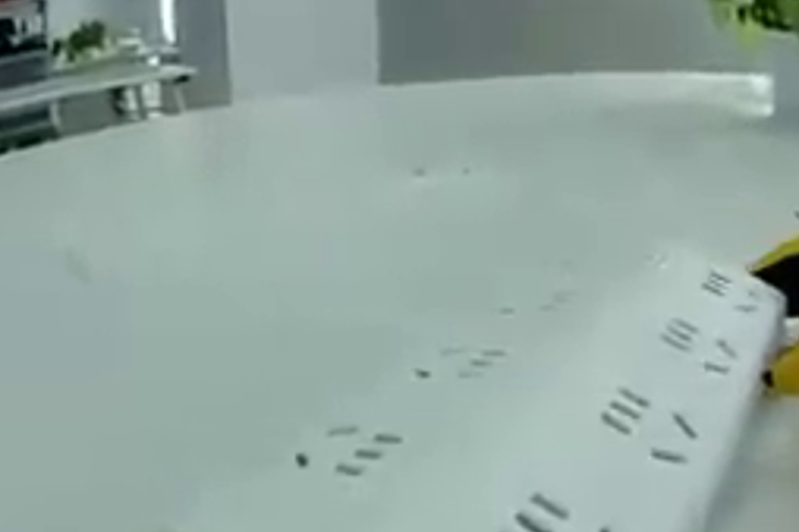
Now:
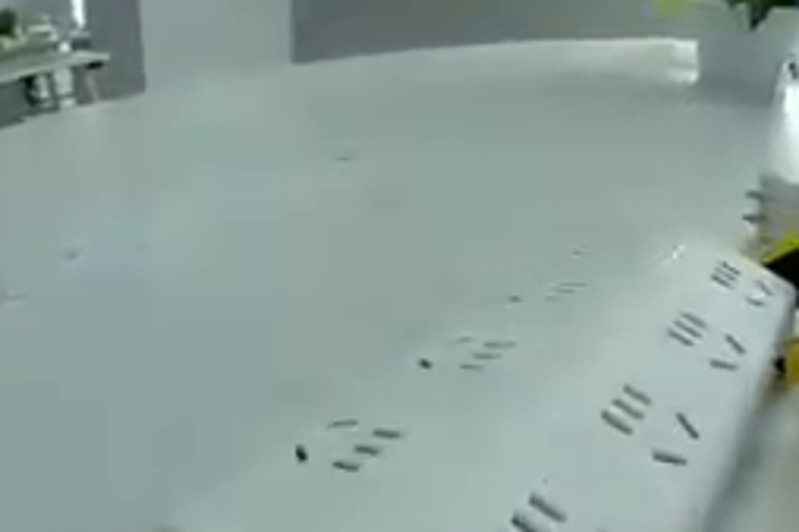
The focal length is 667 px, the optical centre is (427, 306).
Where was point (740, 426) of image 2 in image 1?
[738, 427]
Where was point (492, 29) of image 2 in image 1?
[576, 60]
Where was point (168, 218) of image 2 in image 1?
[239, 222]
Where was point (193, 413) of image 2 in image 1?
[242, 389]
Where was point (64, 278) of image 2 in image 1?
[137, 269]
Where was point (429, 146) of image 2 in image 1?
[495, 167]
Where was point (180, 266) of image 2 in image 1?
[246, 264]
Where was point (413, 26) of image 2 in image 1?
[498, 55]
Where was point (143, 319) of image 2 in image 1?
[206, 308]
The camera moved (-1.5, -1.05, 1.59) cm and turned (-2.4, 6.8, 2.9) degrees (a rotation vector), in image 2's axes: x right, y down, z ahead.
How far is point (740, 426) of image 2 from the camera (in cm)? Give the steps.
Same point in image 1: (738, 427)
Lens distortion: too large to triangulate
Depth ≈ 14.8 cm
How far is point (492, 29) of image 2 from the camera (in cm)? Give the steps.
Same point in image 1: (576, 60)
Lens distortion: too large to triangulate
Depth ≈ 274.8 cm
